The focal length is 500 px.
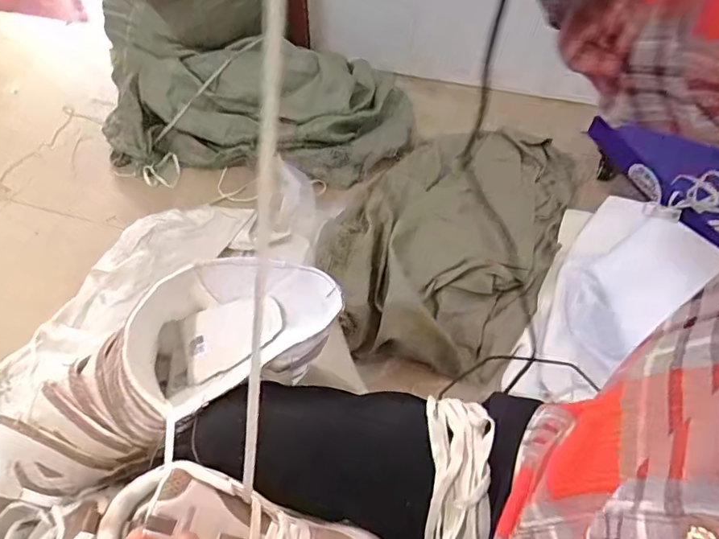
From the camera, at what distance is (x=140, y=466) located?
1.799ft

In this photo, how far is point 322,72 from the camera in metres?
1.13

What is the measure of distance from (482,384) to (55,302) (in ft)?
2.94

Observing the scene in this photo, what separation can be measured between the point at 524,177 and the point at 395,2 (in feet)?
2.03

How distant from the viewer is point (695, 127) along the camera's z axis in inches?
11.11

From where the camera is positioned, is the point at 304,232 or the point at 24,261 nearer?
the point at 304,232

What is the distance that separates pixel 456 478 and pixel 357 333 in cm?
47.3

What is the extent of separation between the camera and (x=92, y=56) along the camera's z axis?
69.71 inches

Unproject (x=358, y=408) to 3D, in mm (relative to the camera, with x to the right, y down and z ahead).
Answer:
(-1, 135, 488)

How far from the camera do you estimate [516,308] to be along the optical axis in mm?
952

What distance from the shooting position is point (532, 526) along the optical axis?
307 mm

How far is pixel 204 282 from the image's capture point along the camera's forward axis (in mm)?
591

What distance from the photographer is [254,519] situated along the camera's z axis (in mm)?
409

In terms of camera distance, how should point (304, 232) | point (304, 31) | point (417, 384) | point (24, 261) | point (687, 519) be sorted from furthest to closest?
point (304, 31) > point (24, 261) > point (304, 232) > point (417, 384) > point (687, 519)

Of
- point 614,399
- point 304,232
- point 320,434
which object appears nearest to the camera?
point 614,399

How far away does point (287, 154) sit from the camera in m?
1.19

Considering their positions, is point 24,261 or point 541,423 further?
point 24,261

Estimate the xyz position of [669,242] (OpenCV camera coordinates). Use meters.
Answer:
(0.565, -0.049, 0.939)

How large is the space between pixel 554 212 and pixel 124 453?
3.111 feet

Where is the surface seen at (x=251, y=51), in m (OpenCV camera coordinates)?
(-0.259, -0.524, 1.188)

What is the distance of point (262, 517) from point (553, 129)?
4.027 feet

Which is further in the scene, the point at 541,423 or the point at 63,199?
the point at 63,199

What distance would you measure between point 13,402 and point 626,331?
106.6cm
